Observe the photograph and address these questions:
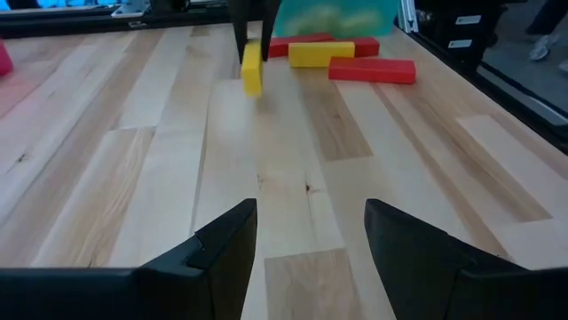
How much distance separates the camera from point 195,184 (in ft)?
0.667

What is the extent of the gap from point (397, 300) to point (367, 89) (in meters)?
0.250

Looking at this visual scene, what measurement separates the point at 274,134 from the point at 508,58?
8.671ft

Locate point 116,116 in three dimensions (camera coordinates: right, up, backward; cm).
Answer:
(-16.3, 4.4, -27.3)

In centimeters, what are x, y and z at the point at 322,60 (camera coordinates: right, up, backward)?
(4.2, 11.9, -33.3)

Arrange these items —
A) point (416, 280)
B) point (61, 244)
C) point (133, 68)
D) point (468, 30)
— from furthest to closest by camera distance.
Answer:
point (468, 30)
point (133, 68)
point (61, 244)
point (416, 280)

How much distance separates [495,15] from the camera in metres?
0.510

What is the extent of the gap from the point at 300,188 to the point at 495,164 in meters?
0.146

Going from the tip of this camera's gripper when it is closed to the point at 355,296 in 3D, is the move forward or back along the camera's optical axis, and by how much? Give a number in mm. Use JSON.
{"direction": "forward", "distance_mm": 33}

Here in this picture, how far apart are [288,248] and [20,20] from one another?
59.8 centimetres

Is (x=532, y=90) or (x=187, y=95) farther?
(x=532, y=90)

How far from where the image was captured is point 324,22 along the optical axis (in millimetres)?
390

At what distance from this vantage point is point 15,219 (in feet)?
0.605

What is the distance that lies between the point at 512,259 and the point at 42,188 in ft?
1.002

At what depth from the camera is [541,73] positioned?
194.1 cm

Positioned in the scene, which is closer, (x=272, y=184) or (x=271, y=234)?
(x=271, y=234)

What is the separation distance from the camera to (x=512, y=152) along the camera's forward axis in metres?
0.218

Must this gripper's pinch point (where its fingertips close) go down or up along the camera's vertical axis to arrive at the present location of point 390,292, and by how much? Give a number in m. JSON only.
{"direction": "down", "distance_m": 0.021}

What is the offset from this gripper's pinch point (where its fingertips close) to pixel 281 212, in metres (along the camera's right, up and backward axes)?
(-0.013, -0.012, -0.074)

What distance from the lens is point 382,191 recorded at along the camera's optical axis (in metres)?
0.193

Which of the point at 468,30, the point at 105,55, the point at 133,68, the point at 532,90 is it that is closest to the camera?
the point at 133,68

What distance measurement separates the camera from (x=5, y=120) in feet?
0.900

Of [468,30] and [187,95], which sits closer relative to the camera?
[187,95]

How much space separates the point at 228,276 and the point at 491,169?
212 mm

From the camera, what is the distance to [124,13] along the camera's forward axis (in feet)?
1.513

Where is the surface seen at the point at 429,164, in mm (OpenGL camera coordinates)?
(106, -2, -211)

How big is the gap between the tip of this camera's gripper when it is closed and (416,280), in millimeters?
45
